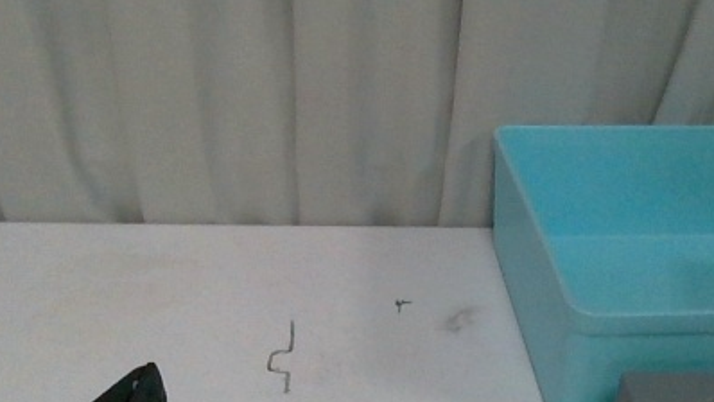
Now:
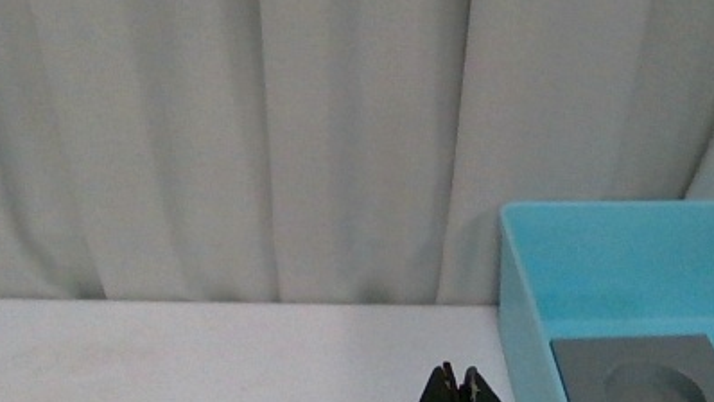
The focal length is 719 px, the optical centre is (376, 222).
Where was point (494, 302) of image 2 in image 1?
[489, 224]
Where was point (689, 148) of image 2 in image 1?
[655, 76]
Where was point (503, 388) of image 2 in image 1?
[499, 290]
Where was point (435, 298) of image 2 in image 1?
[437, 221]
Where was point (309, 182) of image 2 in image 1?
[329, 105]
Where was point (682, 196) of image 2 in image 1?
[651, 121]
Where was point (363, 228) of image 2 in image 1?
[375, 151]
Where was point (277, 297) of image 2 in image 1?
[296, 218]
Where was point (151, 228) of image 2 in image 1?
[190, 151]
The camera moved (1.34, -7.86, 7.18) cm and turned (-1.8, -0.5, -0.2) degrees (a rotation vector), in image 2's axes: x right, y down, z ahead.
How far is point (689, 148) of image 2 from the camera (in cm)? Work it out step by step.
Match in image 1: (655, 76)
Lens distortion: small
Without the rotation = (655, 76) rotated by (1.8, 0.5, 0.2) degrees = (665, 53)
Parallax in y = 53 - 148 = -95 px
Pixels from centre = 53 - 222 = -169 px
Depth = (focal length · move down - pixels from centre · move ahead) / parallax = (719 · (-7.86) - (-169) · 7.18) / (-95) = (-5651.34 - (-1213.42)) / (-95) = -4437.92 / (-95) = 46.7 cm
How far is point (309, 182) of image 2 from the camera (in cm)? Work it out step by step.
Match in image 1: (329, 105)
Lens distortion: small
Without the rotation = (329, 105) rotated by (1.8, 0.5, 0.2) degrees = (336, 82)
Parallax in y = 82 - 182 = -100 px
Pixels from centre = 82 - 222 = -140 px
Depth = (focal length · move down - pixels from centre · move ahead) / parallax = (719 · (-7.86) - (-140) · 7.18) / (-100) = (-5651.34 - (-1005.2)) / (-100) = -4646.14 / (-100) = 46.5 cm
